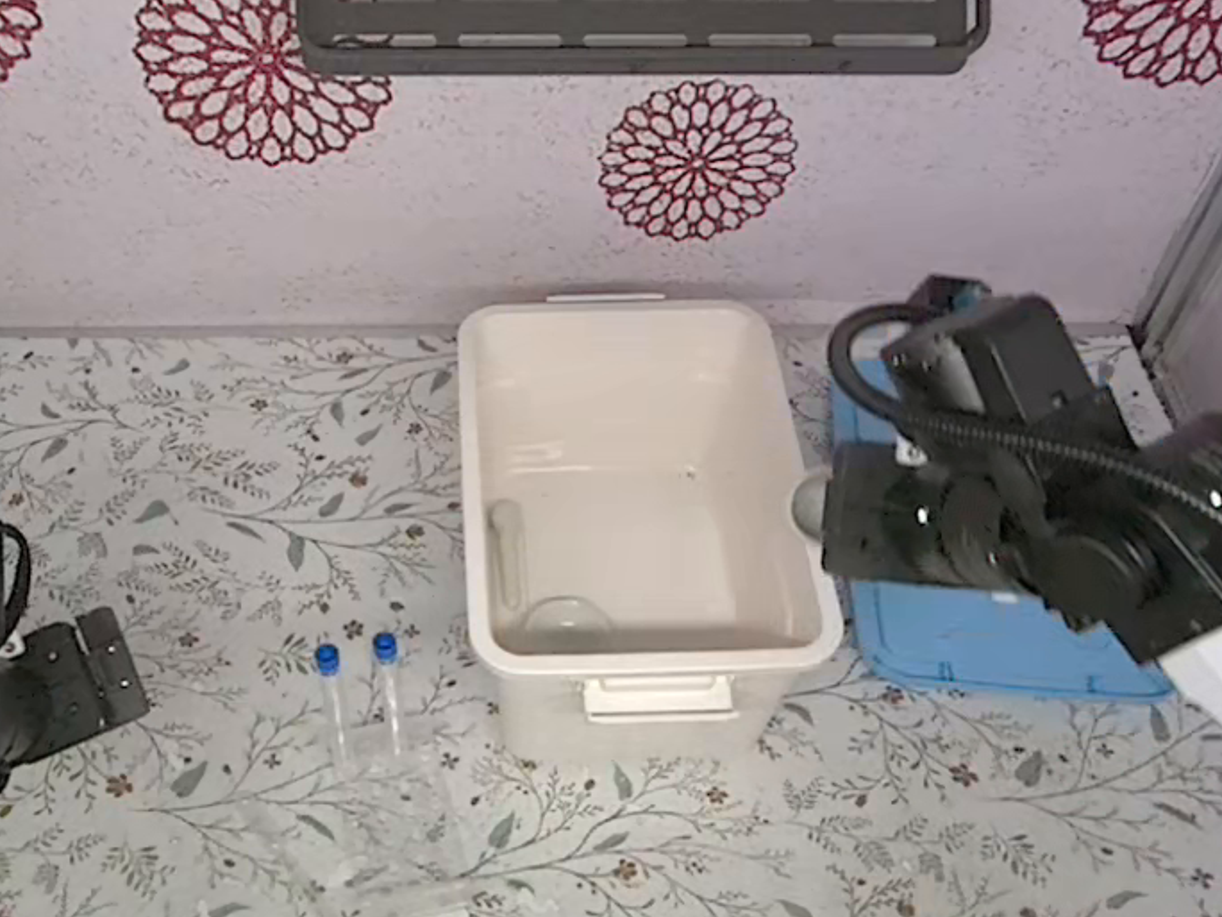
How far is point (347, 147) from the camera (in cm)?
113.6
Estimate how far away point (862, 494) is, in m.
0.626
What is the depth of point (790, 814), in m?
0.942
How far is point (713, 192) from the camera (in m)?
1.178
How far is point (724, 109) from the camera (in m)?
1.114
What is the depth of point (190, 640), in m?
1.030
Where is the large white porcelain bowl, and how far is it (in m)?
(565, 621), 1.021 m
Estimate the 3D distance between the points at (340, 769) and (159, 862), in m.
0.138
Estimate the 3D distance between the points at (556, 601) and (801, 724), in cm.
20.6
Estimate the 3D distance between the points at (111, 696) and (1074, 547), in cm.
51.5
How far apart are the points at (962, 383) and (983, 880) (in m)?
0.526
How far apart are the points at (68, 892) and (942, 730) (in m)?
0.635
